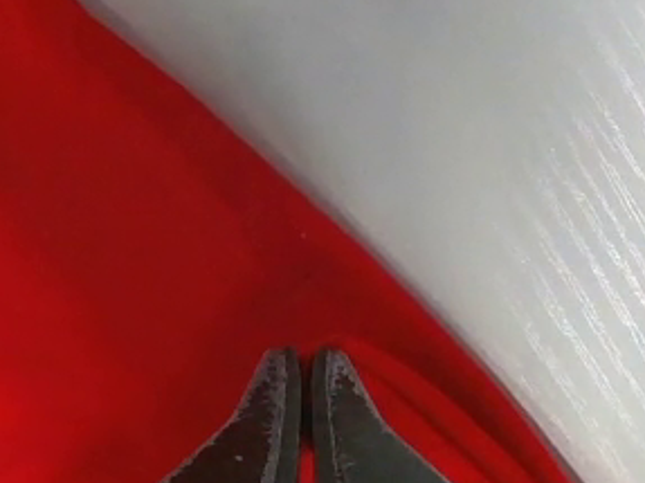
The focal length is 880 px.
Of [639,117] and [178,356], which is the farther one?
[178,356]

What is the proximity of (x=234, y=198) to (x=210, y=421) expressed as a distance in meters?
0.052

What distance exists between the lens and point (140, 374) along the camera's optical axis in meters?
0.193

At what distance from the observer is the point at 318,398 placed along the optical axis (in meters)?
0.122

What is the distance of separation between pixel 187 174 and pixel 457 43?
0.185 ft

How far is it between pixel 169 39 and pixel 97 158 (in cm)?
2.8

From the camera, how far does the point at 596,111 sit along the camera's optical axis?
153mm

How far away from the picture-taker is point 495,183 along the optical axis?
0.163 metres

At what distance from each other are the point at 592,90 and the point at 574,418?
63 millimetres

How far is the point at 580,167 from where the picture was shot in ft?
0.517

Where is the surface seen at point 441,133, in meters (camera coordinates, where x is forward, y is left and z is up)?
(0.163, -0.022, 0.020)

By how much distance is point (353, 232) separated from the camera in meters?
0.172

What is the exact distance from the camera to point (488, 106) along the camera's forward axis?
0.159m

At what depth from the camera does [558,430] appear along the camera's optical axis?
0.568ft

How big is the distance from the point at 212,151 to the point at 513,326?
6.7 centimetres

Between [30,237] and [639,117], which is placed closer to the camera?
[639,117]

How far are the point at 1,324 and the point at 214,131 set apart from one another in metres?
0.073

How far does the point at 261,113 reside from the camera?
16.9 cm

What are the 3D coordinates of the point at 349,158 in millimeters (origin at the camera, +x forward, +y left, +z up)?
(169, -5, 16)

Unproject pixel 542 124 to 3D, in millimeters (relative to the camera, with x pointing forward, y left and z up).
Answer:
(157, -39, 21)
